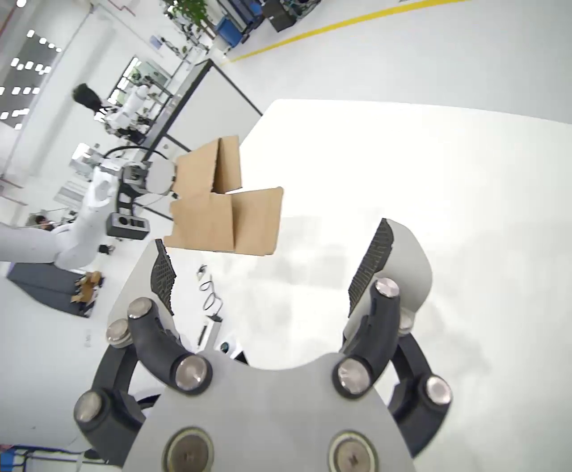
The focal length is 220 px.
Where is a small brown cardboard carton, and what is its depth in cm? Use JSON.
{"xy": [209, 220], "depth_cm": 29.1}
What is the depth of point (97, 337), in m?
0.369
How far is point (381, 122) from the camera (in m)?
0.422
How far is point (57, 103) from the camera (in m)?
4.300
